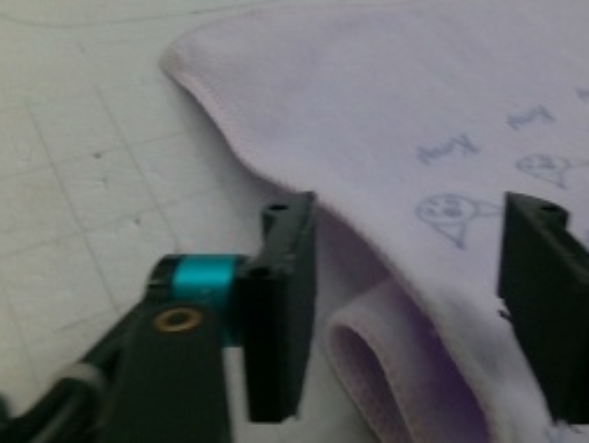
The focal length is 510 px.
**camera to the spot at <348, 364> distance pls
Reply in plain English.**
The spot at <348, 364> sits about 5in away.

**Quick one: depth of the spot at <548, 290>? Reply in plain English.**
The depth is 3in.

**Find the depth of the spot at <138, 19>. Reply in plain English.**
I'd say 8in.

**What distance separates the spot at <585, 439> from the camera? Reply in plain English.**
Roughly 4in.

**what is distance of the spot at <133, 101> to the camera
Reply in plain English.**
Roughly 7in from the viewpoint.

